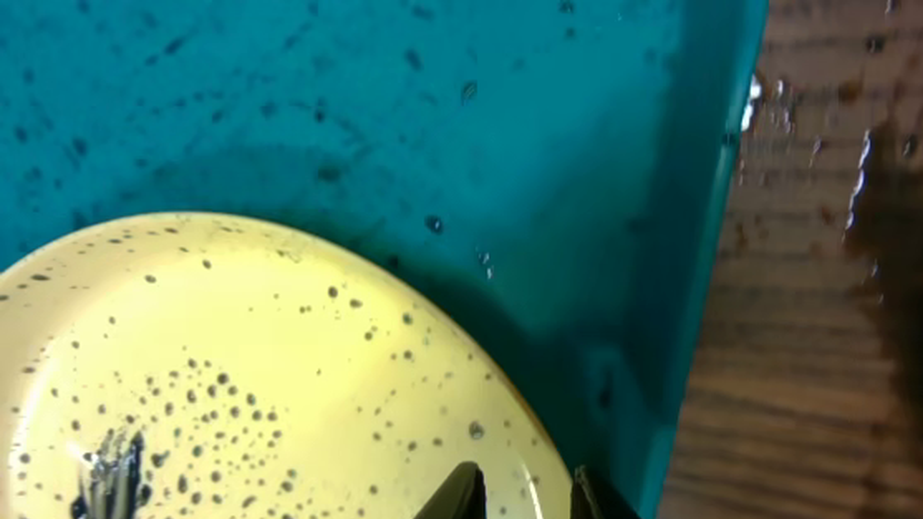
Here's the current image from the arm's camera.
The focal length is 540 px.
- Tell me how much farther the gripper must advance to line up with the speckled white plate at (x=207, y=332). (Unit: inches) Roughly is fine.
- 2 in
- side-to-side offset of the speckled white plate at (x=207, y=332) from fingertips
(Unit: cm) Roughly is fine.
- left by 8 cm
